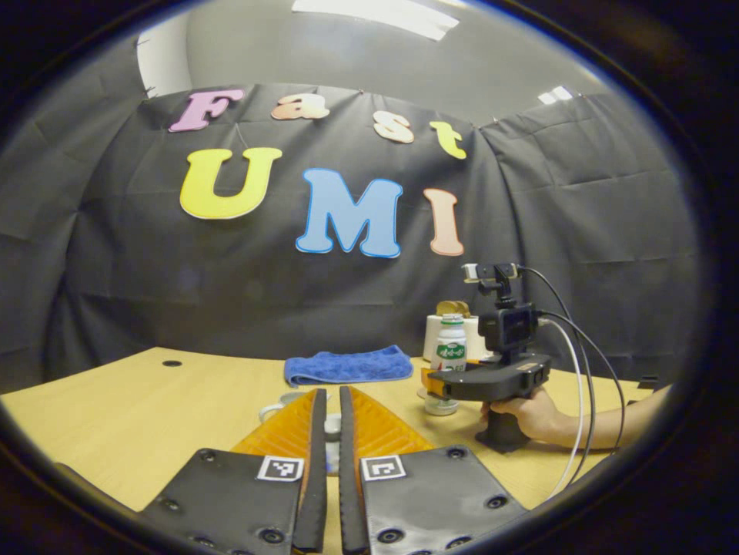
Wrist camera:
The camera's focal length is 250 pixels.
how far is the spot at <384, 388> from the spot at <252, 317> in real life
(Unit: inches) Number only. 18.3
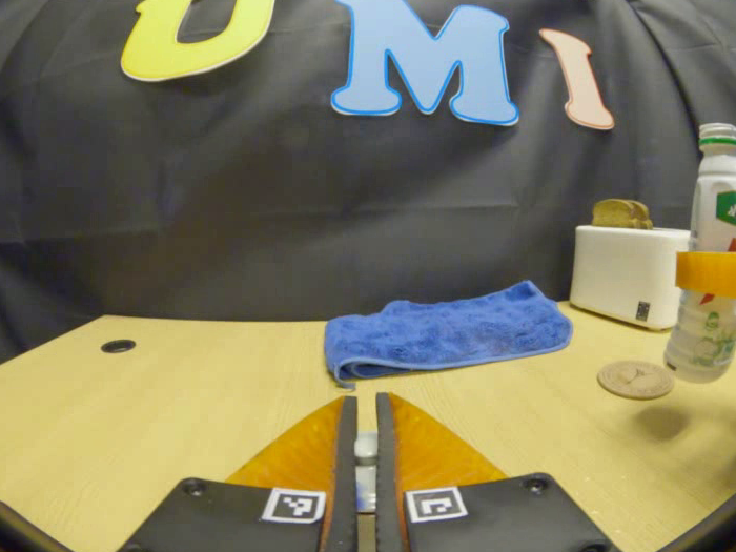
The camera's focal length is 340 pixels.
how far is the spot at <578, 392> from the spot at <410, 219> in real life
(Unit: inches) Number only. 15.5
